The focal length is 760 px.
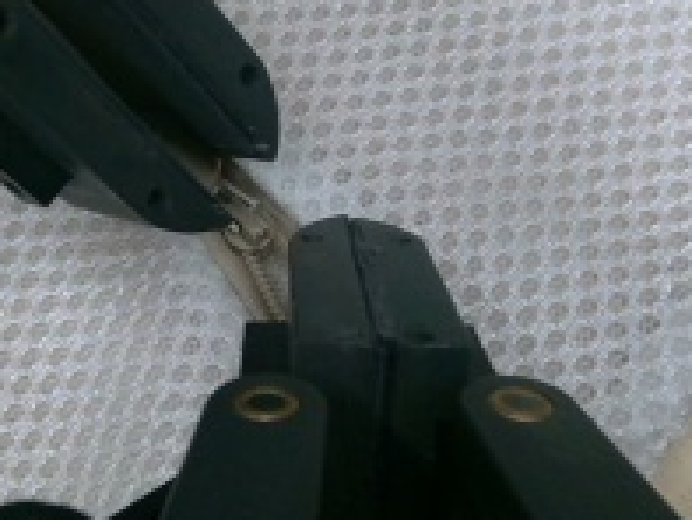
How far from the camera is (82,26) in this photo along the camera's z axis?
3.44 inches

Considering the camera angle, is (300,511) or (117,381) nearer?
(300,511)

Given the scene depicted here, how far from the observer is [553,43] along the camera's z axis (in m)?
0.120

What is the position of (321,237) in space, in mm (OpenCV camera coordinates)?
(-3, -3, 86)

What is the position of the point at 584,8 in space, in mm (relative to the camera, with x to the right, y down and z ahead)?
(37, -39, 121)

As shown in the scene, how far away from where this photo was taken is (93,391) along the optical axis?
0.108 m

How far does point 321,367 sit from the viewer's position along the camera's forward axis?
0.213 ft

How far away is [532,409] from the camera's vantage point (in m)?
0.062

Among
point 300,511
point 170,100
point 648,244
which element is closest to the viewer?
point 300,511

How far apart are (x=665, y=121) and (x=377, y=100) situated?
0.043 meters

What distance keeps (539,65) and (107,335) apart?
0.077m

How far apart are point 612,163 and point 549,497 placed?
2.93 inches

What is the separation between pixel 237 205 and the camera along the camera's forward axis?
0.370 ft

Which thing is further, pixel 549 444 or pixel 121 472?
pixel 121 472

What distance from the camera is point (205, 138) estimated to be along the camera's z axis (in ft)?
0.319

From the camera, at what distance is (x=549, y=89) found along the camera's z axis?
118mm

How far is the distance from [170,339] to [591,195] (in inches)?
2.57
